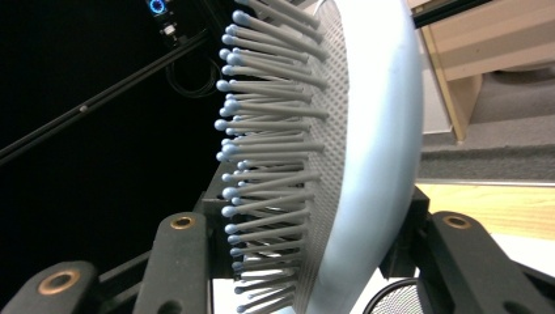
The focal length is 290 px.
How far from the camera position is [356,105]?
5.8cm

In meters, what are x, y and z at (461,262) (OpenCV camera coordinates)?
(0.039, 0.022, 0.059)

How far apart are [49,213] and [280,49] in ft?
4.104

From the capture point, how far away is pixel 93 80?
108.4 cm

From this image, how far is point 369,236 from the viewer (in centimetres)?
6.4

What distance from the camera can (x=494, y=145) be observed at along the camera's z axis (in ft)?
3.976

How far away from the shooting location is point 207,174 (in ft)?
4.636

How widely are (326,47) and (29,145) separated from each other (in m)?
1.222

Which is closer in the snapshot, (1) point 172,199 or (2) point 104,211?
(2) point 104,211

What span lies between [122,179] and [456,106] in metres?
1.504

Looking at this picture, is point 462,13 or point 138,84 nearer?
point 462,13

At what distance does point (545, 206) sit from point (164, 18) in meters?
1.374

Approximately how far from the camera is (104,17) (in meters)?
1.106

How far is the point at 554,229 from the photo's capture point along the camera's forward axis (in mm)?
304

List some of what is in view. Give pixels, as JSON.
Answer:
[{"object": "bristles", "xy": [275, 157]}]

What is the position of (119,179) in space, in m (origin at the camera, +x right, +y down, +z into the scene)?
(-0.643, 0.095, 1.160)

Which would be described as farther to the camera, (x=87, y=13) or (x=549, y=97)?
(x=549, y=97)

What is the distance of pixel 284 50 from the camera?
0.081m
